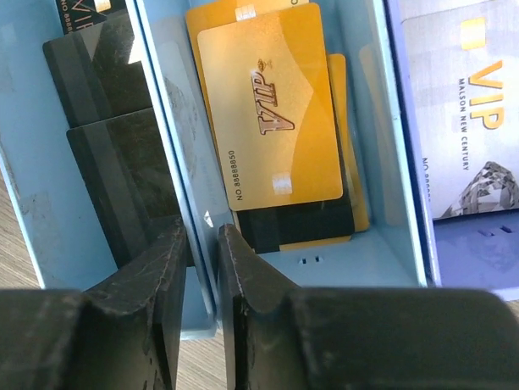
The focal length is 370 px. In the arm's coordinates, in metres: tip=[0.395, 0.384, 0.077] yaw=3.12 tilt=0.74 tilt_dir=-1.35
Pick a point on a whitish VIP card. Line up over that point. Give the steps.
Whitish VIP card: pixel (480, 47)
Going straight down, the gripper lands at: (201, 229)
Gap right in the image ≈ 0.109 m
Gap up in the image ≈ 0.074 m
Image right, in the arm's axes = (cos(yaw), sin(yaw)) = (cos(3.12), sin(3.12)) = (-1.000, 0.022)
Image up, in the arm's axes = (-sin(yaw), cos(yaw)) = (-0.022, -1.000)
Move = gap right × image right + gap up × image up = 0.109 × (-1.000, 0.022) + 0.074 × (-0.022, -1.000) = (-0.111, -0.072) m
Target = tip + move = (0.395, 0.384) + (-0.111, -0.072) = (0.284, 0.312) m
Length of the move = √((-0.111)² + (-0.072)²) = 0.132 m
Already lined up (within 0.02 m)? 0.132 ≥ 0.02, so no
